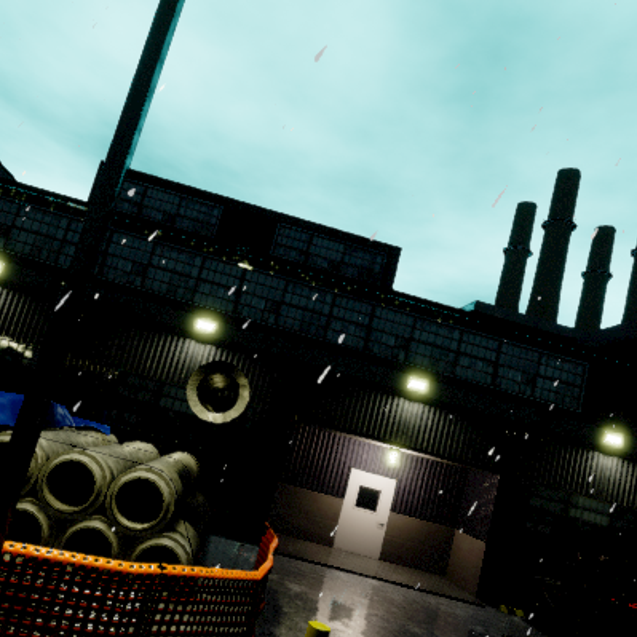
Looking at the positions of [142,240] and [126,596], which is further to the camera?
[142,240]

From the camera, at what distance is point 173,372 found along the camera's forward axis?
13648 millimetres

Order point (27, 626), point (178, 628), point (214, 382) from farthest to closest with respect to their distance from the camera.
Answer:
point (214, 382)
point (178, 628)
point (27, 626)

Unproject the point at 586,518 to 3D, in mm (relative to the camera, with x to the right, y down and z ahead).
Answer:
(7633, 5779, 14710)

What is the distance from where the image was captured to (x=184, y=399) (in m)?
13.7

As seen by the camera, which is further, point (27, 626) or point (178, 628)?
point (178, 628)

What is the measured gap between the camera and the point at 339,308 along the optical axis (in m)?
14.9

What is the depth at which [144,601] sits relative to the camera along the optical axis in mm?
4884

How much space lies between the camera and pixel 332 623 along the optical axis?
857cm

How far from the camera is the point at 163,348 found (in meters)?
13.7

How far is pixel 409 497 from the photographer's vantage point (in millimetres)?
15883

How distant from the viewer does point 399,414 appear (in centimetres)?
1437

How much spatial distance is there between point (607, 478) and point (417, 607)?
730 cm

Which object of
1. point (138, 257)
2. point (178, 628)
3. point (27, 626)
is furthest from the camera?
point (138, 257)

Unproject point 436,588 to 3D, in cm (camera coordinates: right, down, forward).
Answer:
(319, 738, 1351)

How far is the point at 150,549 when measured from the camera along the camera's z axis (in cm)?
892

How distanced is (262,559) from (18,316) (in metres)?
9.49

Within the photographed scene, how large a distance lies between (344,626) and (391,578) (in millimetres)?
5056

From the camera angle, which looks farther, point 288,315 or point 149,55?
point 288,315

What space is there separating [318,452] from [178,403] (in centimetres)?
478

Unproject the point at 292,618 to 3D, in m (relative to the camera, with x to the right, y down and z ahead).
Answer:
(-0.44, 5.12, 8.24)

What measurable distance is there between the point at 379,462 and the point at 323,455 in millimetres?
1795

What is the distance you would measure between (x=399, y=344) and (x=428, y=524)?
5.88m
